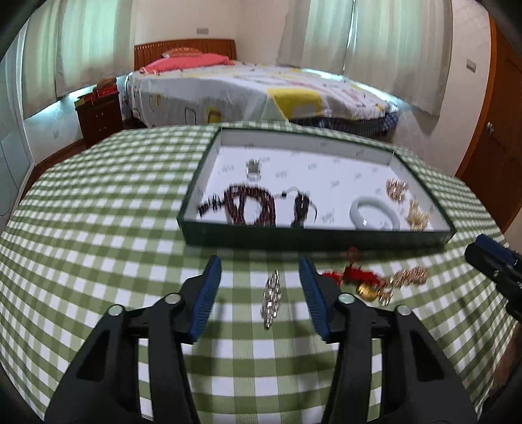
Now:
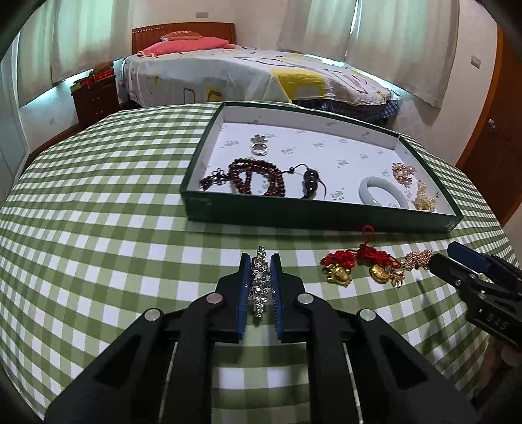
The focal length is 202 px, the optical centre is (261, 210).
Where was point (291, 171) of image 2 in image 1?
[283, 196]
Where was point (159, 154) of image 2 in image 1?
[160, 179]
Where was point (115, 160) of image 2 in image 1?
[118, 184]
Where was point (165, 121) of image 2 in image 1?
[166, 145]
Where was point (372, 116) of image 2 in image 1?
[371, 130]
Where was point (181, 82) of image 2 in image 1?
[183, 101]
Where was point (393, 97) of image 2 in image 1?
[392, 109]
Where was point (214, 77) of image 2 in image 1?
[214, 98]
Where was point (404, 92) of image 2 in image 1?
[403, 103]
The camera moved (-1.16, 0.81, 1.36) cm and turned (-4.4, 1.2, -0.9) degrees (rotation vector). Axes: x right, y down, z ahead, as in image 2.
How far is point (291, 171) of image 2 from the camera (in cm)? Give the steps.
Same point in image 1: (283, 196)
Lens distortion: small
With the camera's turn undone = (283, 196) rotated by (4.4, -1.2, 0.9) degrees = (279, 181)
Parallax in x = 279 - 291 = -12 px
Pixels from centre = 279 - 261 = 18 px
Depth = (focal length · move right - pixels from centre · move ahead) / parallax = (202 · (-1.16) - 18 · 1.36) / (-12) = (-234.32 - 24.48) / (-12) = -258.8 / (-12) = 21.6 cm
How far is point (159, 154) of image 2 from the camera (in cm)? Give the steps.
Same point in image 1: (160, 179)
Lens distortion: too large to triangulate
Depth by eye ≈ 22.6 cm
